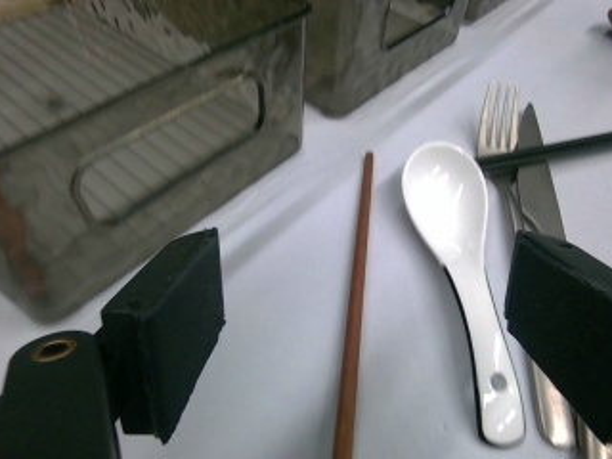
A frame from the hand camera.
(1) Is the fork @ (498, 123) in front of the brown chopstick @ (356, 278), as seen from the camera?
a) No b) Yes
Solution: a
